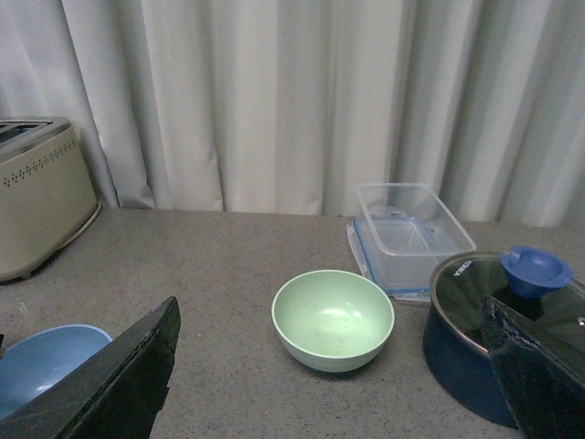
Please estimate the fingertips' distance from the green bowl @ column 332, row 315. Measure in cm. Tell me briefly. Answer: 37.2 centimetres from the fingertips.
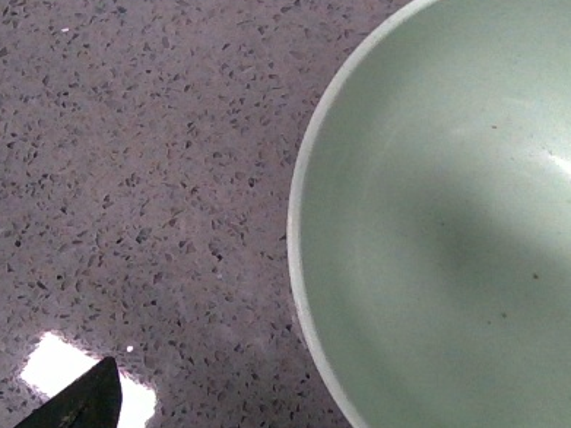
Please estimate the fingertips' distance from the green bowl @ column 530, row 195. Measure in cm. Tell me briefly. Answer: 10.6 centimetres from the fingertips.
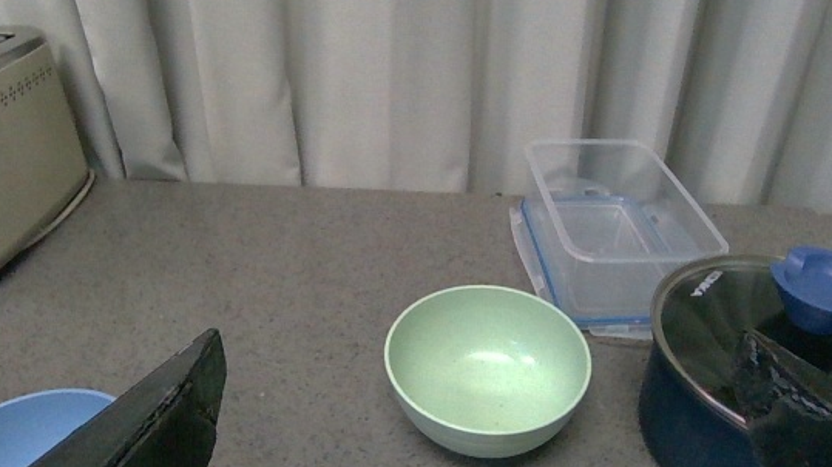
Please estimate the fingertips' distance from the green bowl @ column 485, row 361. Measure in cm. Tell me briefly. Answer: 37.3 centimetres from the fingertips.
